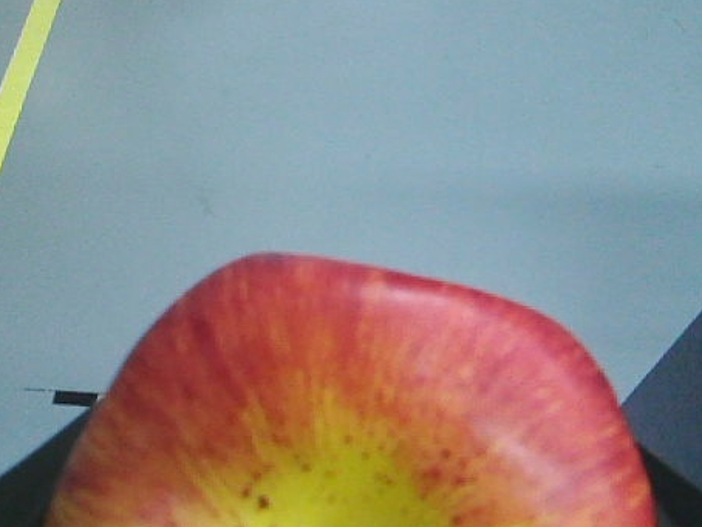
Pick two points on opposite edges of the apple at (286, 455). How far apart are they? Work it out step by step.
Real size ≈ 6.5 cm
Opposite edges: (71, 455), (639, 455)
Size in the image = 639 - 71 = 568 px
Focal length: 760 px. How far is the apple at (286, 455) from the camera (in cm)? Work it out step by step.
Depth = focal length · real size / size in the image = 760 · 6.5 / 568 = 8.7 cm
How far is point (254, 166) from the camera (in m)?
1.392
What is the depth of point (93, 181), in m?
1.365
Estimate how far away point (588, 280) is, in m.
1.274
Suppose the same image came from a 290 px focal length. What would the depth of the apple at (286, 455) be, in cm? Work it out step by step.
Depth = focal length · real size / size in the image = 290 · 6.5 / 568 = 3.3 cm
